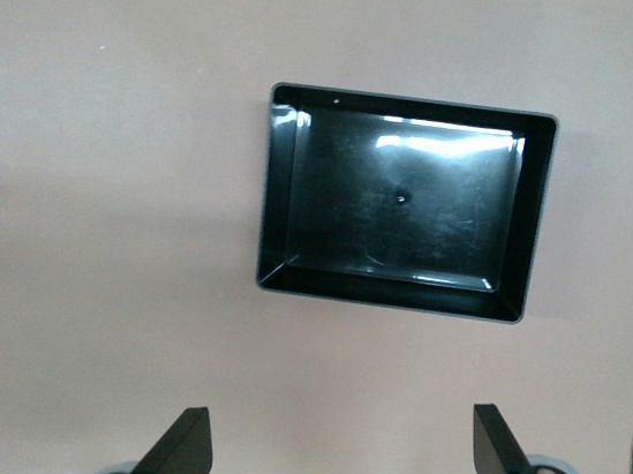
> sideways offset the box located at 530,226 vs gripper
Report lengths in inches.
8.2 inches to the right
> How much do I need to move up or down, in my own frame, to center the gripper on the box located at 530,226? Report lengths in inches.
1.7 inches up
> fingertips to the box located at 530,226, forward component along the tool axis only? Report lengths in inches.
Approx. 15.2 inches
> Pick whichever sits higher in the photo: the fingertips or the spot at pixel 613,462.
The fingertips
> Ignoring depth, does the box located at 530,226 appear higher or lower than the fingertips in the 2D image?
Higher
